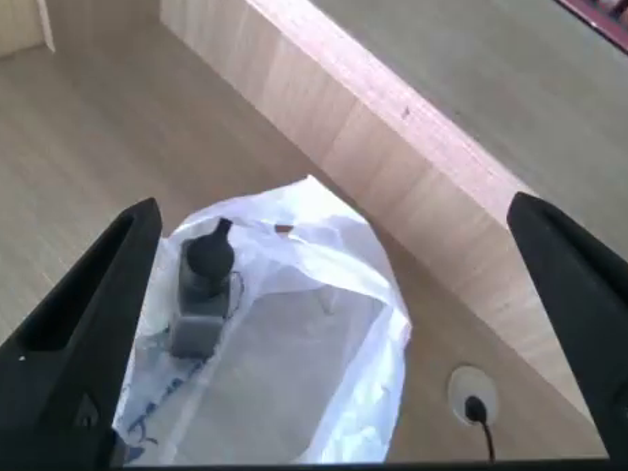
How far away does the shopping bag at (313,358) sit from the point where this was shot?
14.6in
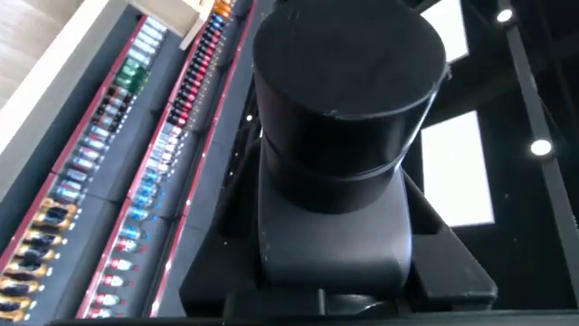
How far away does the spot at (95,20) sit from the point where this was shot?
18.5in
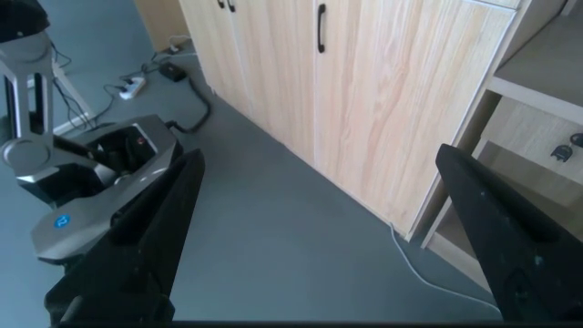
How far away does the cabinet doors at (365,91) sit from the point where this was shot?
31.4in
